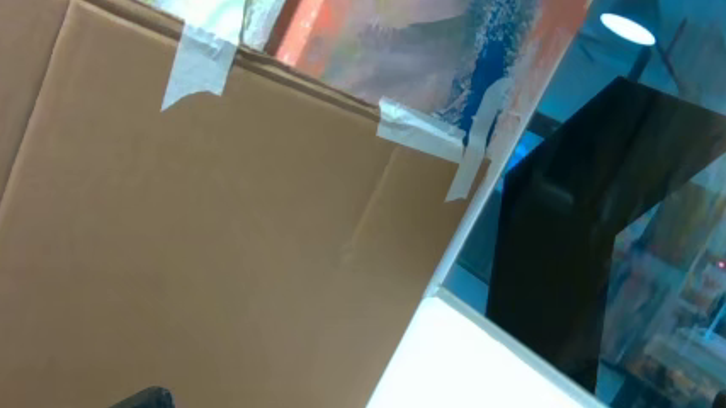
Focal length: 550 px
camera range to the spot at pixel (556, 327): 789 millimetres
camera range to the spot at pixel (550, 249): 813 millimetres
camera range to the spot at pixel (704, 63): 702 millimetres
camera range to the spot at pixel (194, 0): 470 millimetres
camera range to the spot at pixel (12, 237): 462 millimetres
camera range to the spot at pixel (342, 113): 613 millimetres
